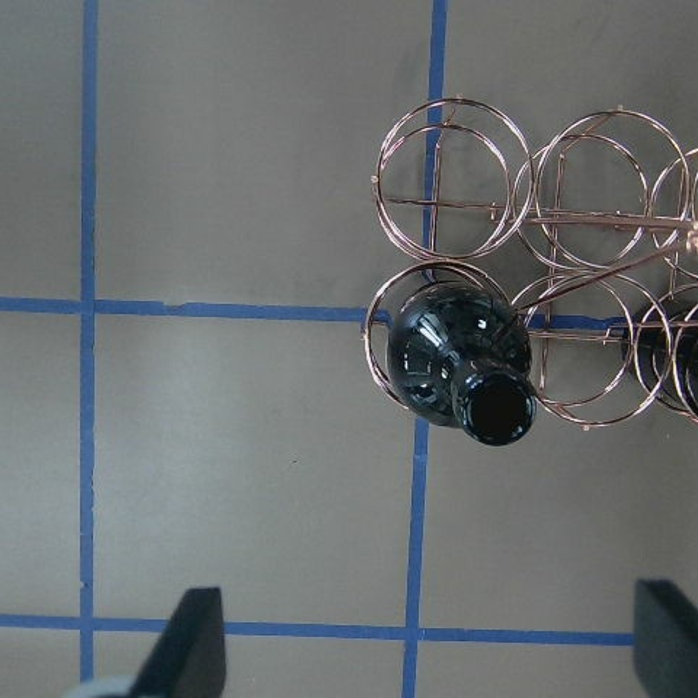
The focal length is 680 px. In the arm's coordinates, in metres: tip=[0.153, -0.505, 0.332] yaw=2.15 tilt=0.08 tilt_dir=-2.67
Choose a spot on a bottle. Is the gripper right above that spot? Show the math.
Bottle: at (450, 327)
Spot straight below the gripper: (388, 414)
Gap right in the picture ~ 0.027 m
Gap up in the picture ~ 0.063 m
Picture right, in the arm's axes = (cos(yaw), sin(yaw)) = (cos(2.15), sin(2.15)) = (-0.547, 0.837)
Picture up, in the arm's axes = (-sin(yaw), cos(yaw)) = (-0.837, -0.547)
Move = gap right * picture right + gap up * picture up = 0.027 * (-0.547, 0.837) + 0.063 * (-0.837, -0.547) = (-0.068, -0.012) m
Target = tip + move = (0.153, -0.505) + (-0.068, -0.012) = (0.085, -0.517) m
Distance to move = sqrt((-0.068)**2 + (-0.012)**2) = 0.069 m
Lined up (within 0.02 m)? 0.069 >= 0.02, so no
